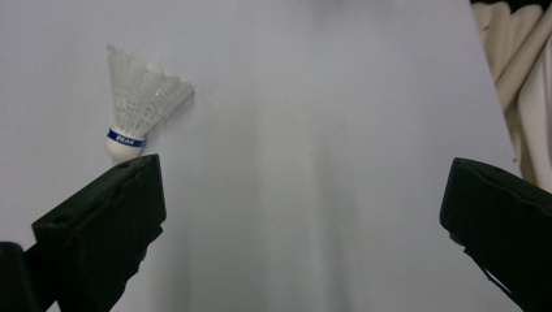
- viewer distance to the shuttlecock: 0.196 meters
- camera-to-point at (465, 277) distance: 0.176 meters
